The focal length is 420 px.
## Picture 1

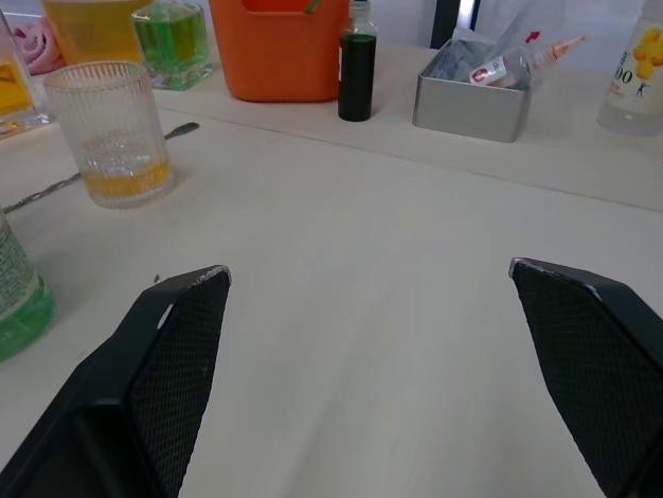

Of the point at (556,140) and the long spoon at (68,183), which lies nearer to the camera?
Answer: the long spoon at (68,183)
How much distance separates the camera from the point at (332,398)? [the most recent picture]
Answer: 19.9 cm
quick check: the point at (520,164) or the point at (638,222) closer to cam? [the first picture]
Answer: the point at (638,222)
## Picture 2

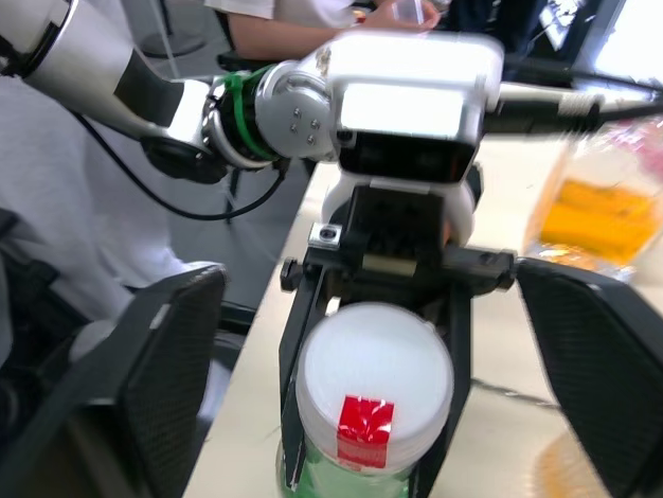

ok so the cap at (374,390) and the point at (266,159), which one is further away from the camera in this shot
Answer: the point at (266,159)
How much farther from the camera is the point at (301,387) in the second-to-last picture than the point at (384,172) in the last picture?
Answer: 7.6 cm
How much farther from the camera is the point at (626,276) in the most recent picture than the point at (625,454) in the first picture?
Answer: 28.8 cm
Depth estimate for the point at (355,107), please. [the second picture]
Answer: 11.0 cm
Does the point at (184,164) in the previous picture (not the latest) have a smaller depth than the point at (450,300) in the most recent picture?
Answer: no
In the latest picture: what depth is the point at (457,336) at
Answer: 13.1 cm
